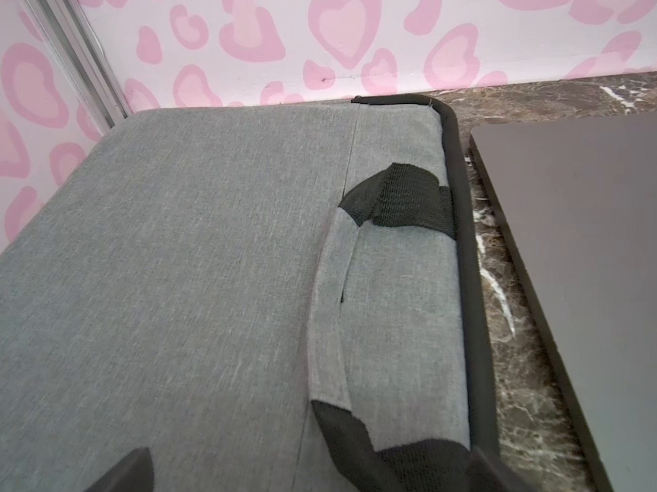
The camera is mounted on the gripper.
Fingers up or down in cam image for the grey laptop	Up.
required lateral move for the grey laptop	Right.
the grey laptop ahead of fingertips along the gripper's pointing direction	142mm.
